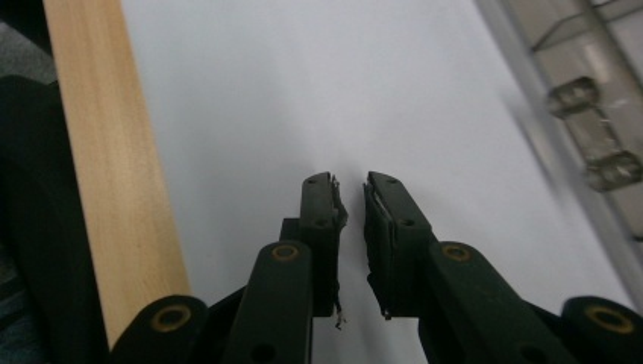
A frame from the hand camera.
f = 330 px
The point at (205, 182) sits 5.0 inches from the camera.
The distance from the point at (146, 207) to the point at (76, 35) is 4.0 inches.
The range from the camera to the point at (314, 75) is 5.1 inches.
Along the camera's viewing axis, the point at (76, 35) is 6.7 inches out.
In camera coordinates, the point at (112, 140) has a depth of 6.2 inches.
